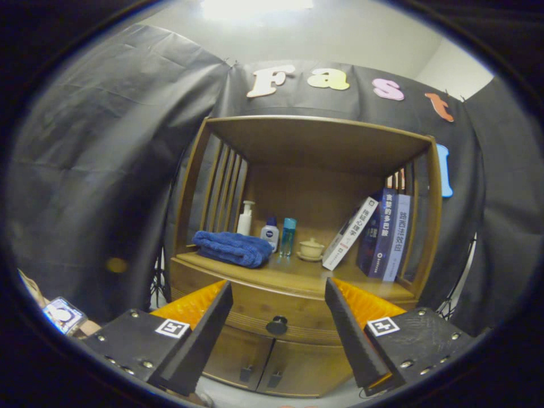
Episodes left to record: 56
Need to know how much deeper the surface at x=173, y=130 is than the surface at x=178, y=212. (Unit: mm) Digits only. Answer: 330
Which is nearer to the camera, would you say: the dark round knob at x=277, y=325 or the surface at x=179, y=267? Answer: dark round knob at x=277, y=325
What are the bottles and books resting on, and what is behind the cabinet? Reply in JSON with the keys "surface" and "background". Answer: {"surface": "wooden cabinet shelf", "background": "black sheeting"}
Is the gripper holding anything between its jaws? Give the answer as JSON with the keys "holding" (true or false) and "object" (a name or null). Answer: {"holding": false, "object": null}
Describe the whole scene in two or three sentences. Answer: A wooden cabinet with an open shelf stands in front of black sheeting, with colourful letters fixed above it. On the shelf are a folded blue cloth, some bottles, a small lidded pot and several books, one of them leaning. The two jaws of a gripper with orange parts reach in from the bottom of the view.
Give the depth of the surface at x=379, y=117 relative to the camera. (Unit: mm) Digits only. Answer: 687
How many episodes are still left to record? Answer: There are 56 episodes left to record.
